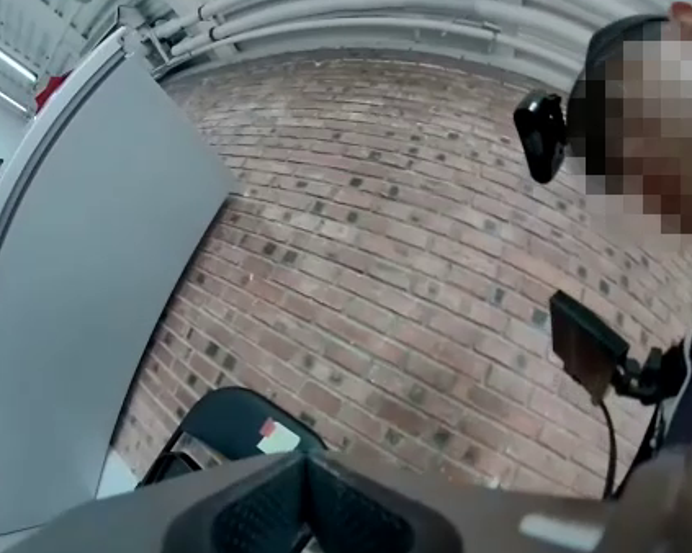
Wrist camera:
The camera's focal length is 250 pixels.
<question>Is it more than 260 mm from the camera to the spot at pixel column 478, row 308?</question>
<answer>Yes.</answer>
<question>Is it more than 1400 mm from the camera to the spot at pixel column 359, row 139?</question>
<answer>No.</answer>
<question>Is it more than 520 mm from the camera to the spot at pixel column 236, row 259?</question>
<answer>Yes.</answer>
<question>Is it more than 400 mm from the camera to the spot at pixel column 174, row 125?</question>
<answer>Yes.</answer>
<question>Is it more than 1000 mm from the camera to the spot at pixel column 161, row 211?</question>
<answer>No.</answer>
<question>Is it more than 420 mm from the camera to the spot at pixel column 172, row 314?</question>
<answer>Yes.</answer>
